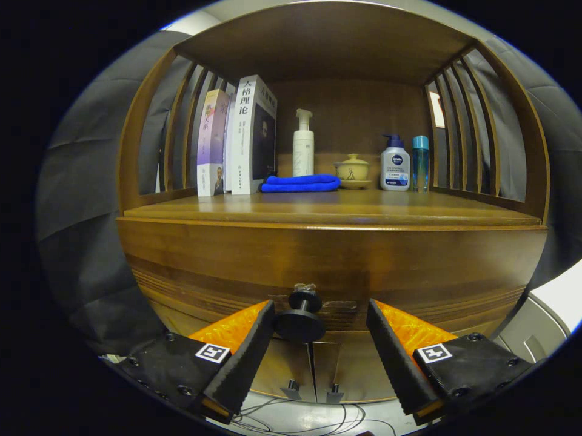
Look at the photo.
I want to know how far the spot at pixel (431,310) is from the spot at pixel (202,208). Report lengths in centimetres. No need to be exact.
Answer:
Straight line: 26 centimetres.
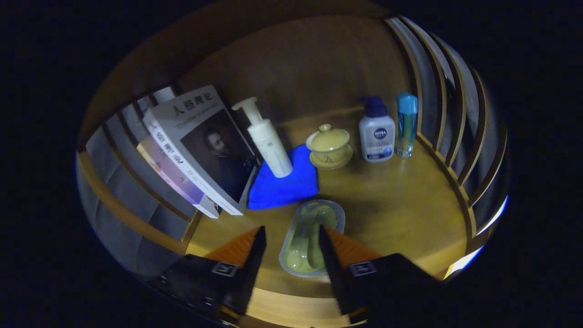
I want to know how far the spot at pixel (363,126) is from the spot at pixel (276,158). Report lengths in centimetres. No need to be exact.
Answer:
Straight line: 16 centimetres.
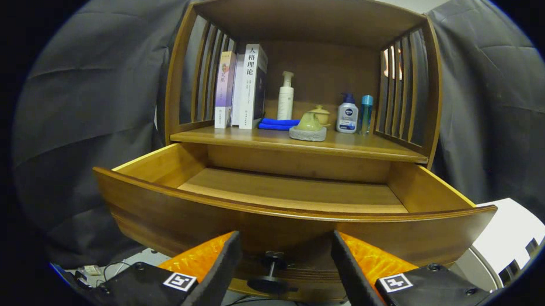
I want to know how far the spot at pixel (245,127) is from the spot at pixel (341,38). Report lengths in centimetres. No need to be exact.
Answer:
Straight line: 46 centimetres.
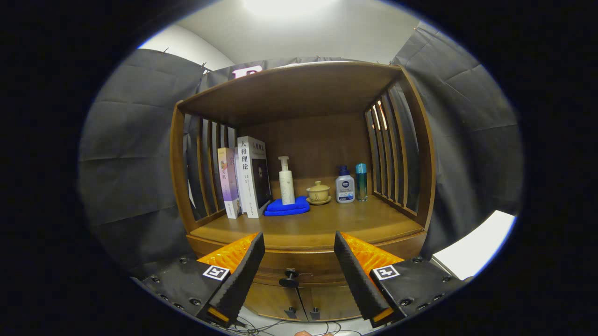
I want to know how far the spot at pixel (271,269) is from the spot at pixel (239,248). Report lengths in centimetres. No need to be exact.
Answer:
Straight line: 19 centimetres.
